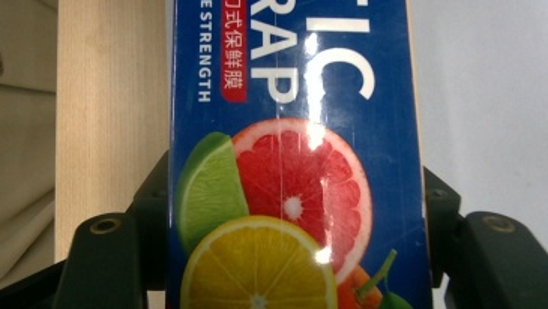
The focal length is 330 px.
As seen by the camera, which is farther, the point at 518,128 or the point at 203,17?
the point at 518,128

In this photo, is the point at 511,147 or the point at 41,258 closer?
the point at 511,147

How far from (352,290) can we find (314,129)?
0.114 ft

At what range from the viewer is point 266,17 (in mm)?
76

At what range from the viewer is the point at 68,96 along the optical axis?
0.196m

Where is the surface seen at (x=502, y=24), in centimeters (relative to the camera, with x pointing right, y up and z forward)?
(12.6, 7.2, 18.4)

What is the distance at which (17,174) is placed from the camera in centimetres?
19.2

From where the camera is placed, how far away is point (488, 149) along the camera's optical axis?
17.3 centimetres

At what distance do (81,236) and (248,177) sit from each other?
3.7 cm

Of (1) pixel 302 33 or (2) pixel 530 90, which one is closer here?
(1) pixel 302 33

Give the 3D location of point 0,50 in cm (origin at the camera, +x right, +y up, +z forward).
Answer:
(-16.4, 6.3, 19.0)

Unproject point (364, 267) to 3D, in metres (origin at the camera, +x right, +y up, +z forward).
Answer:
(0.019, -0.024, 0.068)

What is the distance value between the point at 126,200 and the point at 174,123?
0.140 metres

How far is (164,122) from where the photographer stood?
0.633ft

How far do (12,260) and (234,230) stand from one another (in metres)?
0.190

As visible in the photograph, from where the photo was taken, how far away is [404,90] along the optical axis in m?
0.075

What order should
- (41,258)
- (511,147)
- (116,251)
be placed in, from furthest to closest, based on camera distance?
(41,258), (511,147), (116,251)

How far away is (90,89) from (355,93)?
18.1cm

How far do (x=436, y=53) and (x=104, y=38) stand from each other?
0.197 meters

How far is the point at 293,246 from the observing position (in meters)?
0.068

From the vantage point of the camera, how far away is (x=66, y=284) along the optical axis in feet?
0.178

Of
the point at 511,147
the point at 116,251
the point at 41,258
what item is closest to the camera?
the point at 116,251

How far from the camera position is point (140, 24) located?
20.2cm
